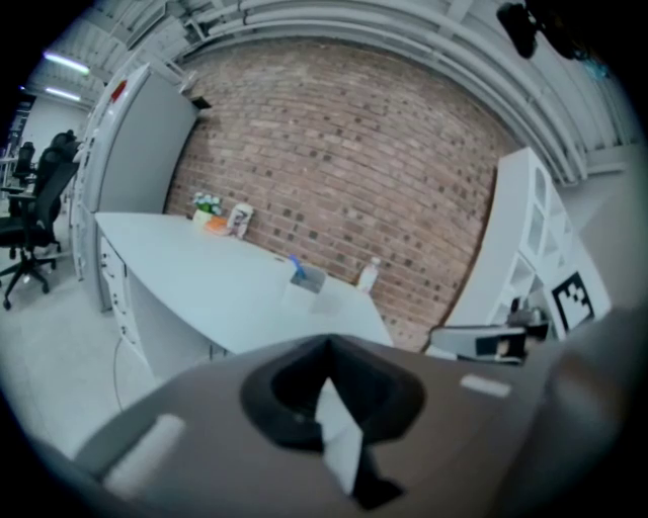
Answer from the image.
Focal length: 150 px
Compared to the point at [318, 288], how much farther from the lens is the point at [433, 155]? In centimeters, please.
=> The gap is 26.7 centimeters.
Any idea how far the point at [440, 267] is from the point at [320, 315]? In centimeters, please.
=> 78.6 centimeters
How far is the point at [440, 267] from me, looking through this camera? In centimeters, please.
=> 76.4 centimeters, roughly.
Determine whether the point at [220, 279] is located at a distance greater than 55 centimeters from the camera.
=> no
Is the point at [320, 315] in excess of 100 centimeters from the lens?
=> no
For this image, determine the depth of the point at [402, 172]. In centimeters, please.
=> 70.2 centimeters.
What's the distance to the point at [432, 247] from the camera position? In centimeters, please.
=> The camera is 75.1 centimeters from the point at [432, 247].
